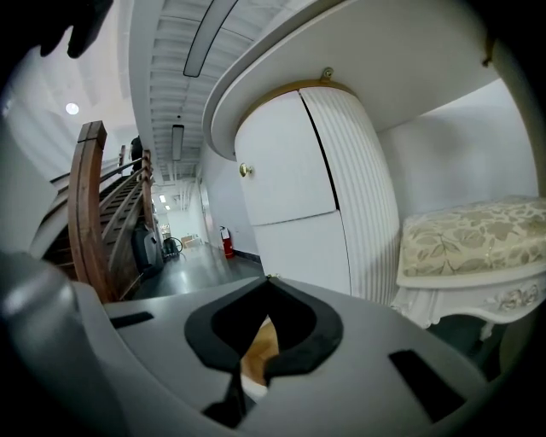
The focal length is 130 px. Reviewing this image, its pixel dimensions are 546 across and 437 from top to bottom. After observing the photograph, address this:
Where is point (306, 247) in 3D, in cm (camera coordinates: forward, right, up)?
(20.2, 5.6, -5.3)

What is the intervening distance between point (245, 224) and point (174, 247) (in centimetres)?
264.1

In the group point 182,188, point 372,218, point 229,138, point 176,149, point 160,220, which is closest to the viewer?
point 372,218

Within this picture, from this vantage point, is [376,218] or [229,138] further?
[229,138]

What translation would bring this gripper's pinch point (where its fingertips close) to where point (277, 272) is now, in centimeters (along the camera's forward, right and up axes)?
(14.0, 1.8, -6.3)

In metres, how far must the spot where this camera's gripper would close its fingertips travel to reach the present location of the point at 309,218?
0.119

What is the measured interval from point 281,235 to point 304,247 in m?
0.047

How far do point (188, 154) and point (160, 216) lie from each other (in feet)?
6.532

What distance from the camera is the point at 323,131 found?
0.570ft

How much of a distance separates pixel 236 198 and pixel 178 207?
3029 millimetres

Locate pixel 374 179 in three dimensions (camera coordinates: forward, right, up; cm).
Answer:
(17.9, 17.2, 6.0)

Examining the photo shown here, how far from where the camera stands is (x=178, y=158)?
2539mm

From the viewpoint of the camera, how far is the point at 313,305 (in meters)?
0.064

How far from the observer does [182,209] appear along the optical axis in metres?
3.444

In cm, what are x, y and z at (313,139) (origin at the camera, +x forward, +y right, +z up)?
(17.6, 6.3, 11.6)

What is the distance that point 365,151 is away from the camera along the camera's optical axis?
0.584 feet

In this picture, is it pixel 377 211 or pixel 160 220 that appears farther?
pixel 160 220

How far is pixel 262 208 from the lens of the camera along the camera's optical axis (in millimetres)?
242

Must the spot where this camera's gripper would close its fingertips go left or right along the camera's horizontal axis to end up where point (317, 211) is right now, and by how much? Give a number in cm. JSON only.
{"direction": "right", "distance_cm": 7.3}

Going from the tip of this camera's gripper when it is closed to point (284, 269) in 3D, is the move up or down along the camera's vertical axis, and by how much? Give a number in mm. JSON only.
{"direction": "down", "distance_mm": 49}

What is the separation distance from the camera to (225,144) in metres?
0.350

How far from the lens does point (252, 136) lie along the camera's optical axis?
231mm

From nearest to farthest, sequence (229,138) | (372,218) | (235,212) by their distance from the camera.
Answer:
(372,218) < (229,138) < (235,212)

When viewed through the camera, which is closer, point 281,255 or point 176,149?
point 281,255

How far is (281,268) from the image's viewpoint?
9.39 inches

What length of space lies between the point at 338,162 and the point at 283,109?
0.131m

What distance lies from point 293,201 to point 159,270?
94.71 inches
